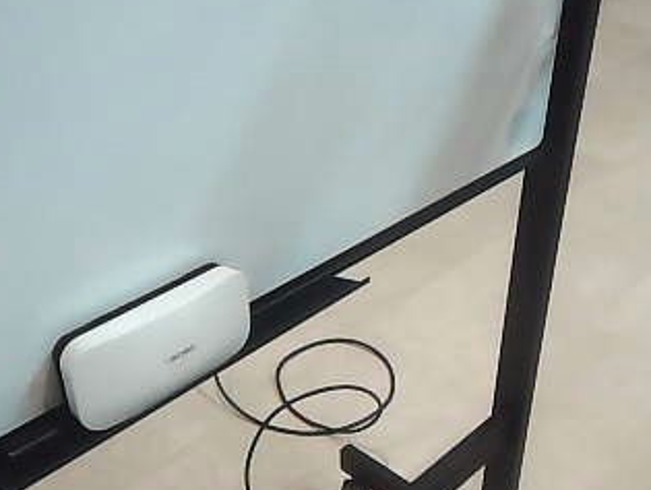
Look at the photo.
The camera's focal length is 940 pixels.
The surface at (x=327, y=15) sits 60.3cm from the camera.
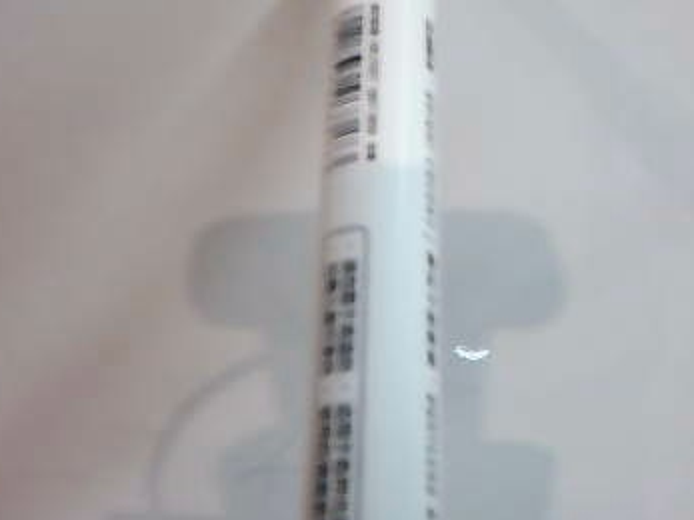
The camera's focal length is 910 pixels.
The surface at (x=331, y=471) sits 9.3cm from the camera.
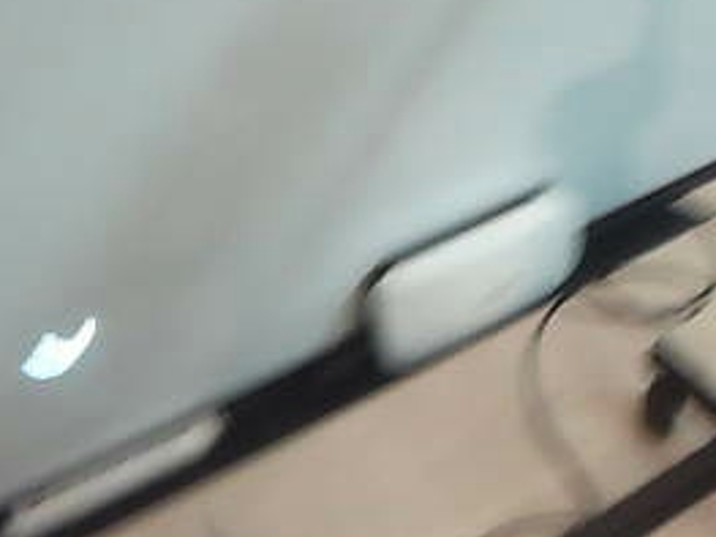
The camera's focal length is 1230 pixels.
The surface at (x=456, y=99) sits 61.4cm from the camera.
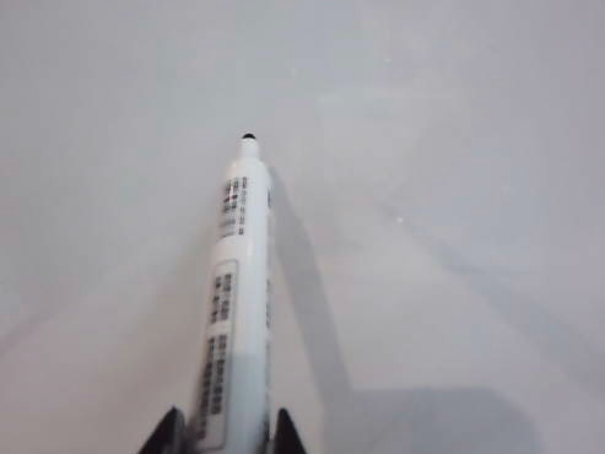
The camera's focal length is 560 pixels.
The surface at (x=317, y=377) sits 24.8cm from the camera.
